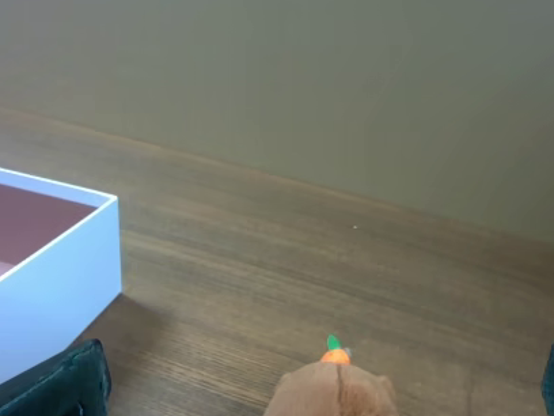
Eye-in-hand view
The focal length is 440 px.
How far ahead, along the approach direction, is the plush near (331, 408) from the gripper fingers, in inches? 3.0
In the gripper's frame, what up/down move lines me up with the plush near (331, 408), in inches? 4.1 down
